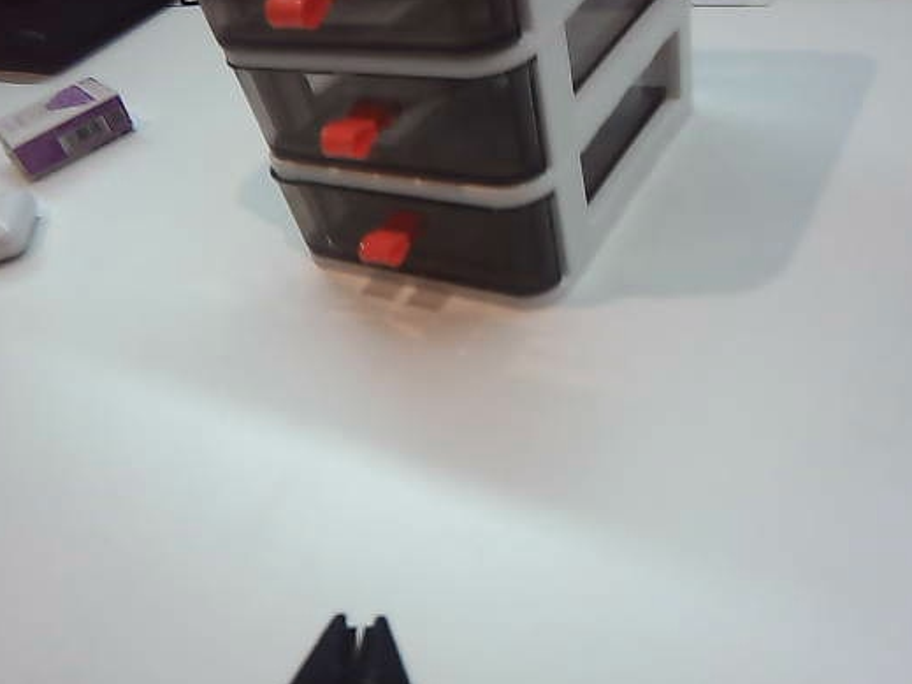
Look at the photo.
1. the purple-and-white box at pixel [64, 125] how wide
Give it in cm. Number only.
4.6
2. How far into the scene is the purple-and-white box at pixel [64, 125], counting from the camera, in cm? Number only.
50.5
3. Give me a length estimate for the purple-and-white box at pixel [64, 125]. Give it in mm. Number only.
77
